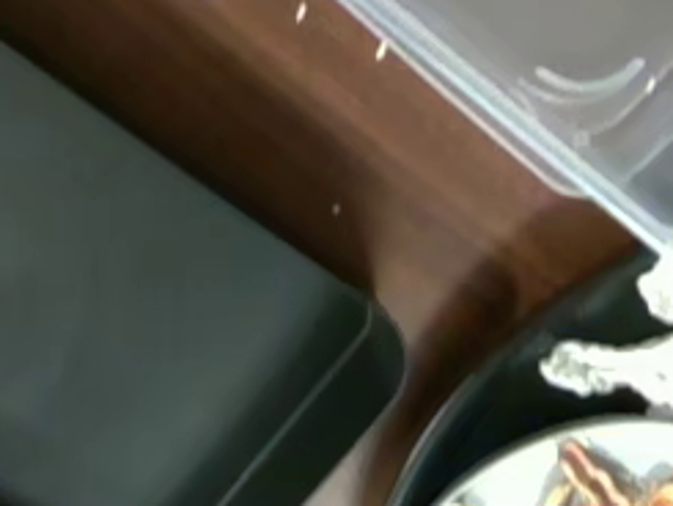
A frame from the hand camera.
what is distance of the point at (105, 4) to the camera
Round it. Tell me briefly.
The point at (105, 4) appears at a camera distance of 30cm.
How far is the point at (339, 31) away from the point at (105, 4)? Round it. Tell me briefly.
Straight-line distance, the point at (339, 31) to the point at (105, 4): 8cm.
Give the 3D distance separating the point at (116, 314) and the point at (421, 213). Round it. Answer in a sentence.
Going straight from the point at (116, 314) to the point at (421, 213) covers 12cm.
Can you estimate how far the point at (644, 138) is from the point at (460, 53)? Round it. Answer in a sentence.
The estimated distance from the point at (644, 138) to the point at (460, 53) is 7cm.
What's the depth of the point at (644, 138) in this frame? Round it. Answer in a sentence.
Looking through the camera, the point at (644, 138) is about 31cm away.
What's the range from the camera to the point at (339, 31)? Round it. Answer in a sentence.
The image puts the point at (339, 31) at a depth of 31cm.
